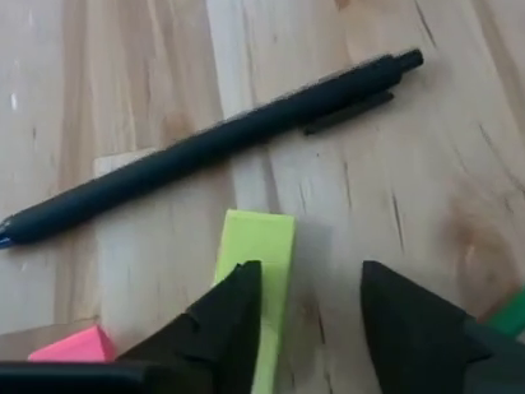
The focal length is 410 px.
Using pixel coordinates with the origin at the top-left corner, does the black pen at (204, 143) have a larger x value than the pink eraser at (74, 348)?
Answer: yes
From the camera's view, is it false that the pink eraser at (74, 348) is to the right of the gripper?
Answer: yes
